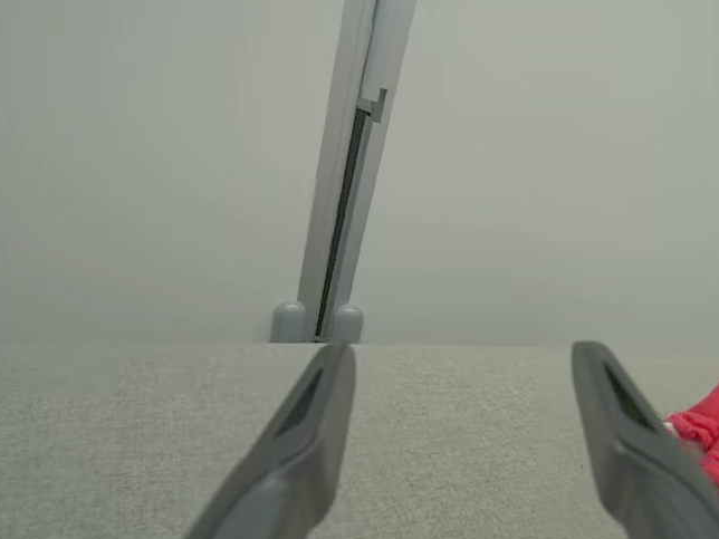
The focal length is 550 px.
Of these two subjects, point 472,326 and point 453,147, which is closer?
point 453,147

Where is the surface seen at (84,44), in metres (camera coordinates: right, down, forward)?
(-0.232, -0.192, 0.535)

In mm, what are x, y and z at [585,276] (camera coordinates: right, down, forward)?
(345, 9, 792)

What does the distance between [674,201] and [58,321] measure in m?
0.824

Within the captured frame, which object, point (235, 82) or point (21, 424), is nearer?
point (21, 424)

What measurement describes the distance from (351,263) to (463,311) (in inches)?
7.30

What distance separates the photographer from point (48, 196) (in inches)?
22.67

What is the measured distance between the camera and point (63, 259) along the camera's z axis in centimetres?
60.1

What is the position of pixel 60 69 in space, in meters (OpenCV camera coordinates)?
(-0.253, -0.171, 0.539)

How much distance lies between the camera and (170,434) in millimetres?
256

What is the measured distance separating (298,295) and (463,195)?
0.238 m

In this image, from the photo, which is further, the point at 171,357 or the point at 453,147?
the point at 453,147

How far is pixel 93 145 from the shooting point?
56.8 centimetres

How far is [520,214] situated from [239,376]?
51.1 cm

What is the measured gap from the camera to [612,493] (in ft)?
0.235

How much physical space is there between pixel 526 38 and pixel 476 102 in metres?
0.092

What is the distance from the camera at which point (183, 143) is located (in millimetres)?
588

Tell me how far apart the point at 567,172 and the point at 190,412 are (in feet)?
1.960

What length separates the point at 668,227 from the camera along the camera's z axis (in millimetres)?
797

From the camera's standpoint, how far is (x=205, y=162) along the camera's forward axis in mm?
599

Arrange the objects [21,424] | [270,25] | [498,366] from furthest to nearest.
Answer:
[270,25] → [498,366] → [21,424]

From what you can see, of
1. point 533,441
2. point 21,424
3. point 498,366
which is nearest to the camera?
point 21,424

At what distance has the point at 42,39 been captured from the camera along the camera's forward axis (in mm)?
526
